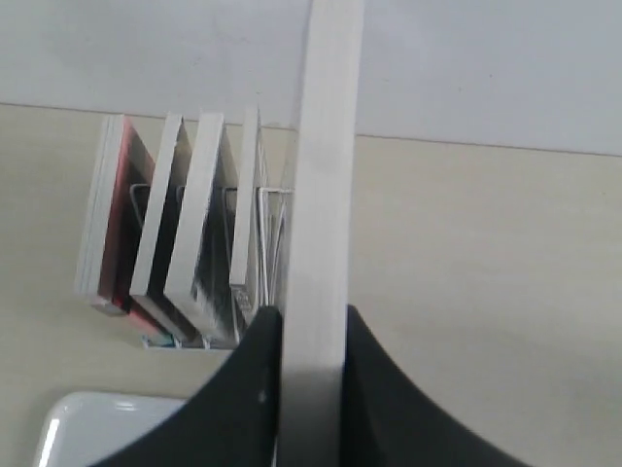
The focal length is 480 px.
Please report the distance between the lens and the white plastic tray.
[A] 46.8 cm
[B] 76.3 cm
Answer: [A]
